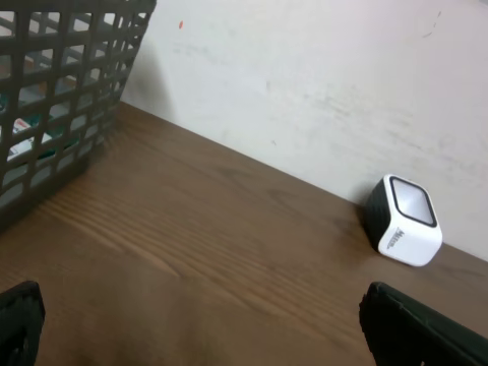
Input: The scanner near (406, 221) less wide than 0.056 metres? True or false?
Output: false
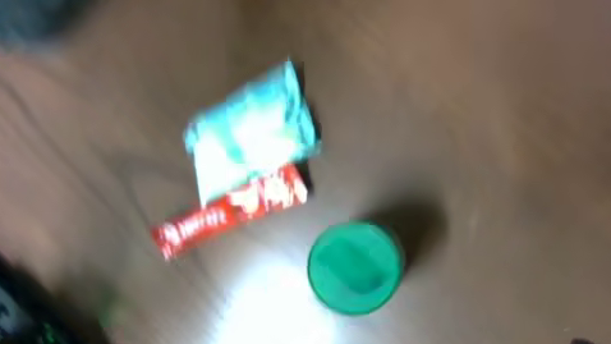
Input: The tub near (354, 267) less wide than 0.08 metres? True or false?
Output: true
